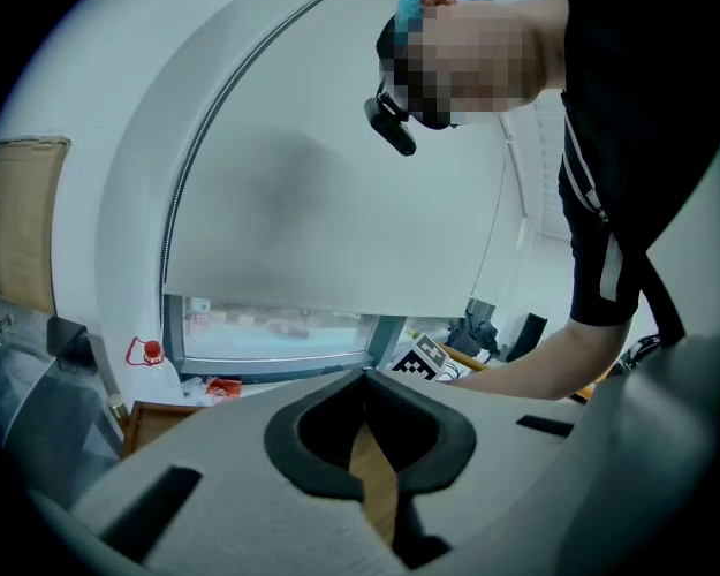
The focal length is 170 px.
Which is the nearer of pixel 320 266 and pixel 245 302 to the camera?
pixel 245 302

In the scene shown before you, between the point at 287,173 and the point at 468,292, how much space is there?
4.593 feet

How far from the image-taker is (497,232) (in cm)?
135.4

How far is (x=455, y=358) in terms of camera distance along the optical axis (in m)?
0.425

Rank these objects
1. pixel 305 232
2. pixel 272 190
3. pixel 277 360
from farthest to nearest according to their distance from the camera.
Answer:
pixel 277 360 > pixel 305 232 > pixel 272 190

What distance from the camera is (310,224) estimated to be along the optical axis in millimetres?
433

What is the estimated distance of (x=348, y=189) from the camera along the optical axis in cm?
46.1

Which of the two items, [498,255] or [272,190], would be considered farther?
[498,255]

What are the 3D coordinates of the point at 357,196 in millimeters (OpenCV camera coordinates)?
(-7, -274, 483)

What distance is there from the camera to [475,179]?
0.869 m

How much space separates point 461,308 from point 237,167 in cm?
149.9

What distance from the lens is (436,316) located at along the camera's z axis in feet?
3.314

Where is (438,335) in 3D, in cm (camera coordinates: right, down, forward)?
(73.4, 45.1, 152.0)

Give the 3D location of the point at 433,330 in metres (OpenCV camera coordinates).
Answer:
(0.674, 0.387, 1.499)

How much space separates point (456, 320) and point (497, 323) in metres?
1.810

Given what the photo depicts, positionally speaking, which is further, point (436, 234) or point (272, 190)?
point (436, 234)

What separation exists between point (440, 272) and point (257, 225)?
33.94 inches

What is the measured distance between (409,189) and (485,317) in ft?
8.894

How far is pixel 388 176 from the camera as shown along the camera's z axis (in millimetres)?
521

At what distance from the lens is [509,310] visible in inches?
94.73

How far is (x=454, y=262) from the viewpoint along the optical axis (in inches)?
37.66

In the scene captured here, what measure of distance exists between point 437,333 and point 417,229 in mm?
1191

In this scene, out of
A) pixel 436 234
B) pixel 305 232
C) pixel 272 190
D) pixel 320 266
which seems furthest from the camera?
pixel 436 234
